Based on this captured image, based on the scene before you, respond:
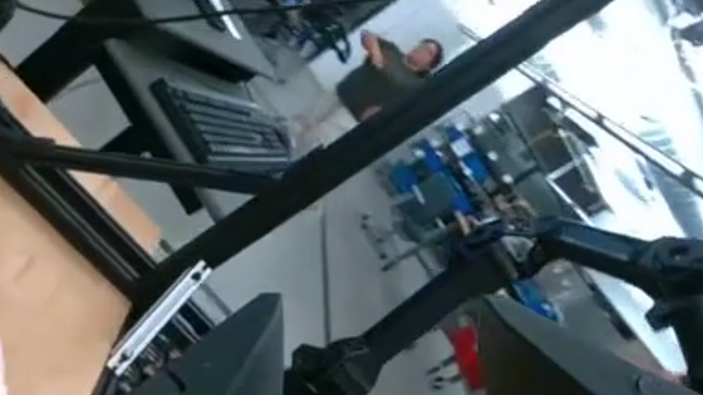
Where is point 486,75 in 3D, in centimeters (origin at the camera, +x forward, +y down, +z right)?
(62.5, -12.6, 13.9)

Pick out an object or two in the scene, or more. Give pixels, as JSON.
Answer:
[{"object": "person", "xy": [396, 63]}]

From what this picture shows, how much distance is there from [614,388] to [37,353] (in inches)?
22.87

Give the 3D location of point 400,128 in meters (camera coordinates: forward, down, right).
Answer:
(0.637, -0.072, 0.051)

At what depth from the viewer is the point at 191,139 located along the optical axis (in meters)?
0.92

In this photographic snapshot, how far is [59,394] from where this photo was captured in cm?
53.2

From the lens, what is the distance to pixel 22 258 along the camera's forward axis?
1.942 ft

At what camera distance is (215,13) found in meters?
1.20

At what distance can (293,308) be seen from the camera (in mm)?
3199

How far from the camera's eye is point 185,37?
1.04 metres

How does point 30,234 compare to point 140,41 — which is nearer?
point 30,234

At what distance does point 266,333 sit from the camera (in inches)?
3.36

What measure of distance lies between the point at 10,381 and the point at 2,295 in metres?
0.09

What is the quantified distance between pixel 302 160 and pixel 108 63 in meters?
0.43

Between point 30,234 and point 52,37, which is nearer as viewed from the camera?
point 30,234

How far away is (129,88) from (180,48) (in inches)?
8.12

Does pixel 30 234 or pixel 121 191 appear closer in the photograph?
pixel 30 234

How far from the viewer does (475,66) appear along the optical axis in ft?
2.04
